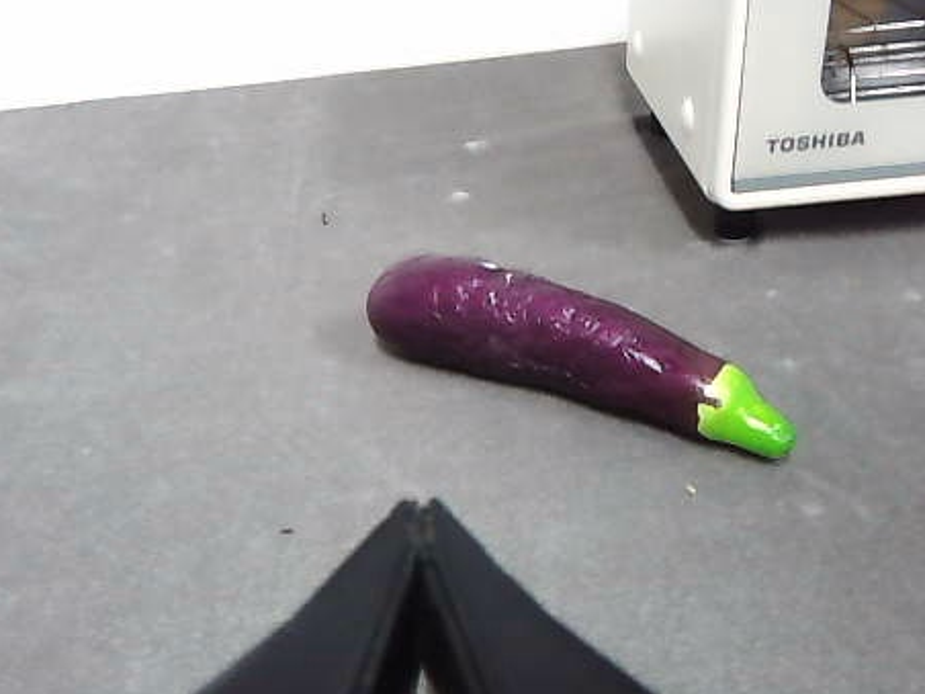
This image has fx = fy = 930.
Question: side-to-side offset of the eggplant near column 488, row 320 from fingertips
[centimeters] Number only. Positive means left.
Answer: -2.5

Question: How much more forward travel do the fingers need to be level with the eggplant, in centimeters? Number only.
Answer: 22.5

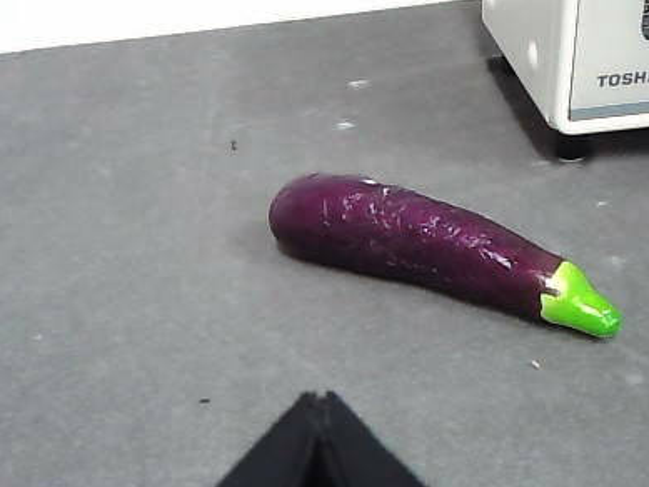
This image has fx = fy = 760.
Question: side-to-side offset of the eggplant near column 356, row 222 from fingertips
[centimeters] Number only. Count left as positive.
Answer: -1.7

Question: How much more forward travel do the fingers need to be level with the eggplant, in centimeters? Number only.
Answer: 22.8

